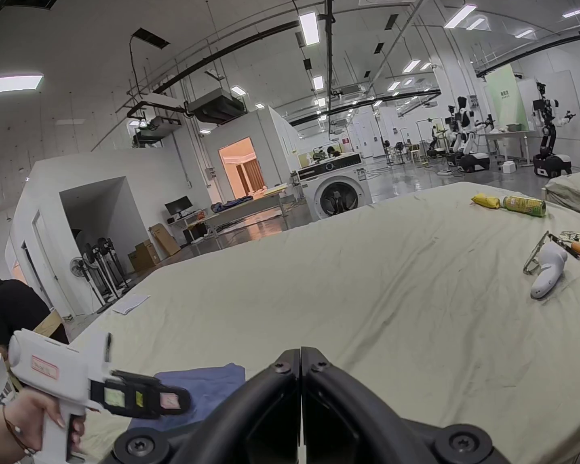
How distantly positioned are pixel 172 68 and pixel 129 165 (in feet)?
10.45

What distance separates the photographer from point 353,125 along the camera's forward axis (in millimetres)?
7255

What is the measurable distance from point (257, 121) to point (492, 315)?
24.606 feet

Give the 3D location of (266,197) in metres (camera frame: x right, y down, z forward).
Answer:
(-0.207, -0.303, 1.972)

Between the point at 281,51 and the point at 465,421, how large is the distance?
9276 millimetres

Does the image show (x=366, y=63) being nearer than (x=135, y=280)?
No

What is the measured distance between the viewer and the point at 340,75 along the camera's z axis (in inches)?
287.10

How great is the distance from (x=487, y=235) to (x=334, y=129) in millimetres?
8045

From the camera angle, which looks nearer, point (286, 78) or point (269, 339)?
point (269, 339)

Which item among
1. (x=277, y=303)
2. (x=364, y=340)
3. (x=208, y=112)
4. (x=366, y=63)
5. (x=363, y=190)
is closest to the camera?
(x=364, y=340)

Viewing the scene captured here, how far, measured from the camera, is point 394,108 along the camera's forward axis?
6.74 m

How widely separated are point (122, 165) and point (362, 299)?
20.951 feet

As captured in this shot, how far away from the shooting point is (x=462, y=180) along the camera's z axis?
3273 millimetres

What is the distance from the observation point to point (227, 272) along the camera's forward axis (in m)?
0.88

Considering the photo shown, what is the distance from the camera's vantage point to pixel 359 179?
1996mm

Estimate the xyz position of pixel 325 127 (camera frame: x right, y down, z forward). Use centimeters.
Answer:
(123.1, -372.8, 763.4)

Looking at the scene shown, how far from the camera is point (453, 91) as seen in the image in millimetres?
4704

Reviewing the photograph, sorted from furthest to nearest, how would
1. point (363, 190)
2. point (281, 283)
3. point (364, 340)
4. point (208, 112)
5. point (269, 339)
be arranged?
1. point (208, 112)
2. point (363, 190)
3. point (281, 283)
4. point (269, 339)
5. point (364, 340)

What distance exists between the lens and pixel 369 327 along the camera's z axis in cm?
35.4

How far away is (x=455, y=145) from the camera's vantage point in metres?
4.30

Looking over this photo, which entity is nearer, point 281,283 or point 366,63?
point 281,283

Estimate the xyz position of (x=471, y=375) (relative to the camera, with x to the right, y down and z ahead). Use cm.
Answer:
(22.7, 17.7, 18.8)

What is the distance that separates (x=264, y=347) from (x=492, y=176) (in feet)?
15.00
